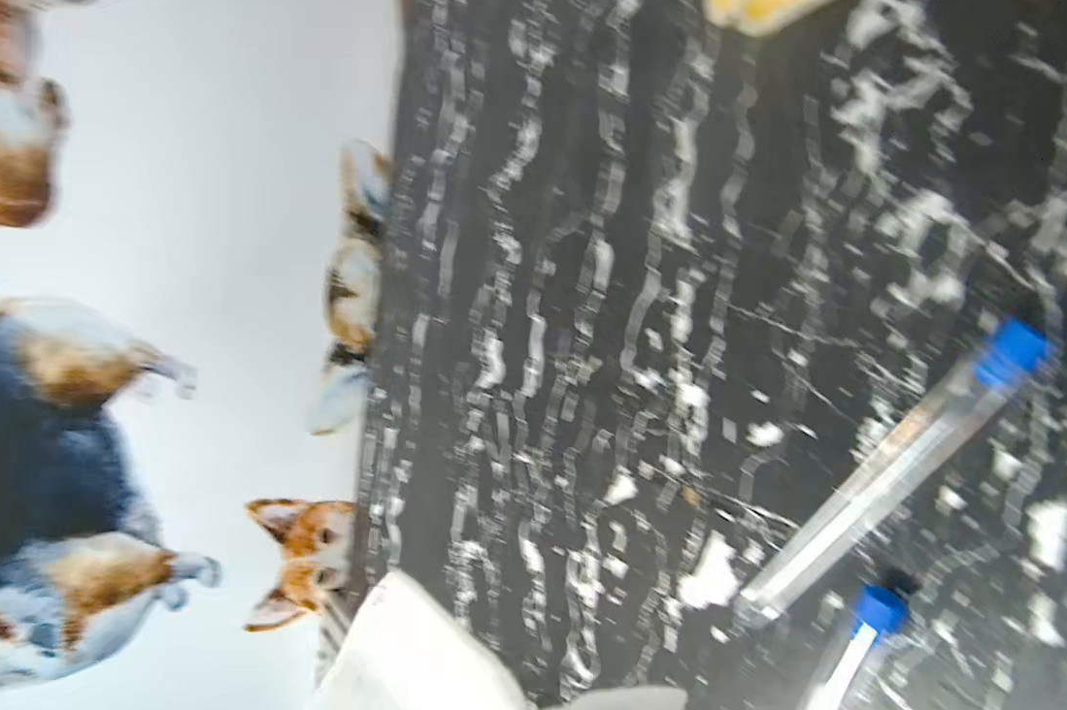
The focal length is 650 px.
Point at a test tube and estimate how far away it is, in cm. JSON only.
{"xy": [980, 385], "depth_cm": 23.5}
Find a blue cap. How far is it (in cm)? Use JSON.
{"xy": [1018, 344], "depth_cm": 21.5}
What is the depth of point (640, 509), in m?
0.369
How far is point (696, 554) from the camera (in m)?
0.337
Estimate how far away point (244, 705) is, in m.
0.728
